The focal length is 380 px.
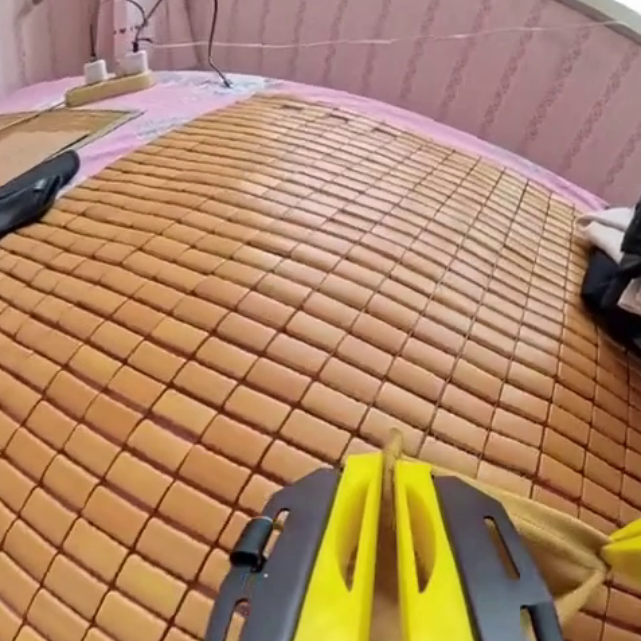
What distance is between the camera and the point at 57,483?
0.171 meters

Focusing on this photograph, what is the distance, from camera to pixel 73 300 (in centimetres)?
26.6

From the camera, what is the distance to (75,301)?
0.265m

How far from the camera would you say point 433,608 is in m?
0.057

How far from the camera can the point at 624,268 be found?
0.954 feet

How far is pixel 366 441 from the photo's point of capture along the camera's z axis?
0.649 feet
